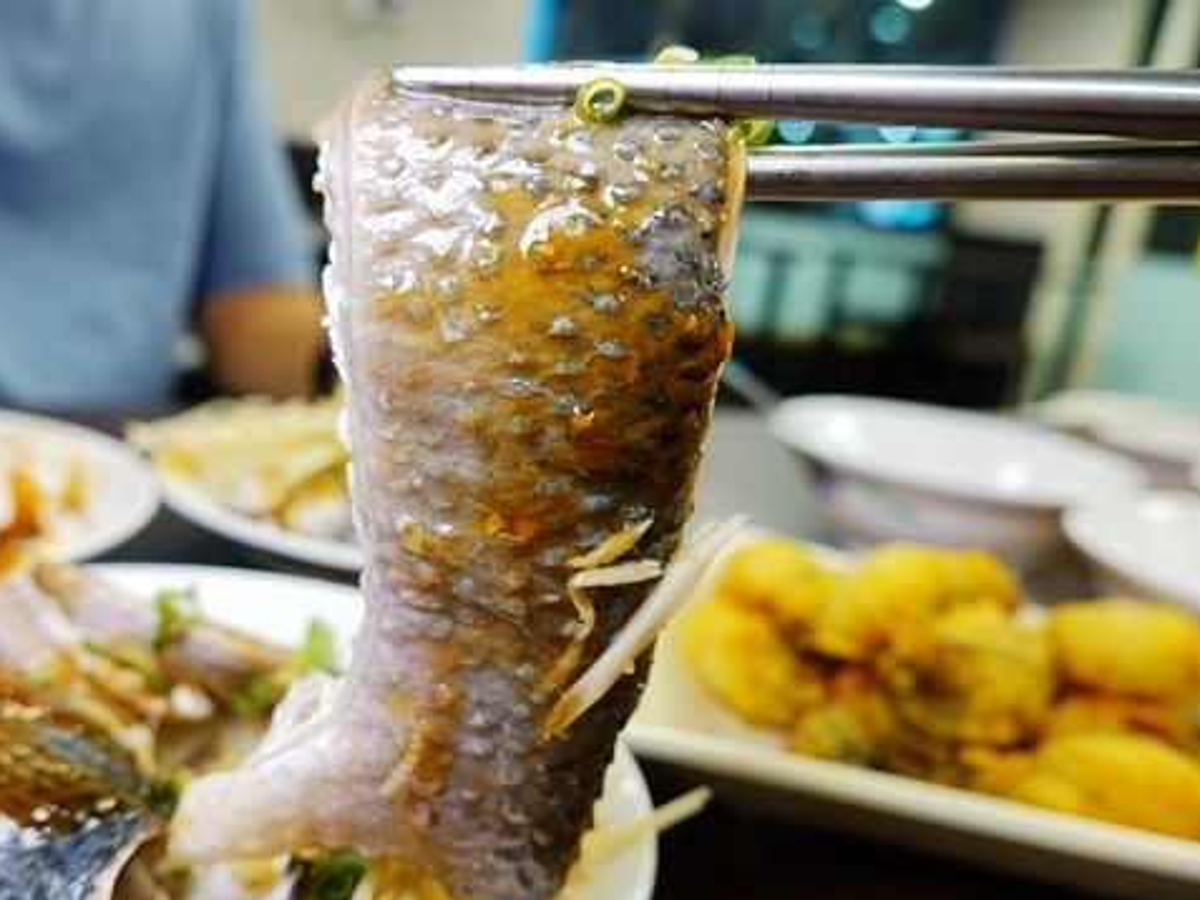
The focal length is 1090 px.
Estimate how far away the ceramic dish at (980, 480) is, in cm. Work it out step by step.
Endpoints: (769, 428), (1146, 482)
Actual size ≈ 14.6 cm
Size in the image = √((1146 − 769)² + (482 − 428)²) = 381 px
Distance = focal length × actual size ÷ size in the image = 1090 × 14.6 ÷ 381 = 41.8 cm
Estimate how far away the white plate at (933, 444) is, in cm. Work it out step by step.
Endpoints: (767, 420), (1141, 486)
Actual size ≈ 14.3 cm
Size in the image = √((1141 − 767)² + (486 − 420)²) = 380 px
Distance = focal length × actual size ÷ size in the image = 1090 × 14.3 ÷ 380 = 41.0 cm
